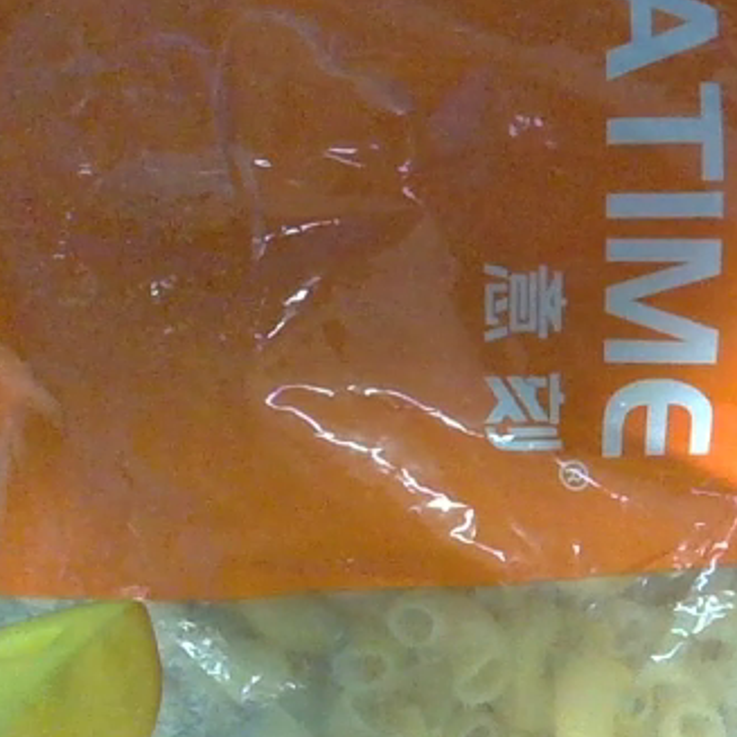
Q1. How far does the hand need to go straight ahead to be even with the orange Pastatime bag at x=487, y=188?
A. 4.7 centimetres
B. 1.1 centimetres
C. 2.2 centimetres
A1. A

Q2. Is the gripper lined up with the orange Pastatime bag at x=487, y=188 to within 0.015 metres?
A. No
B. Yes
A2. A

